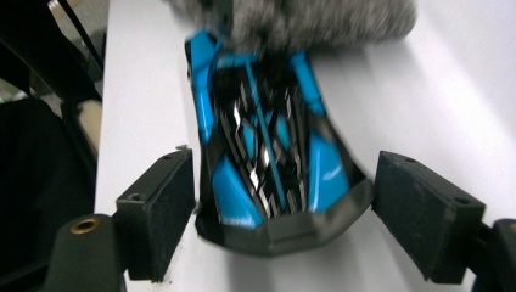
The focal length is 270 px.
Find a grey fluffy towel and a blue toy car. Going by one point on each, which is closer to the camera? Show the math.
Grey fluffy towel: pixel (274, 26), depth ~ 12.0 cm
Blue toy car: pixel (287, 190), depth ~ 9.3 cm
Comparison: 9.3 < 12.0
Closer to the camera: blue toy car
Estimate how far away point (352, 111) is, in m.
0.148
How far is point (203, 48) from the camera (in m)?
0.141
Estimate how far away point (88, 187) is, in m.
0.235
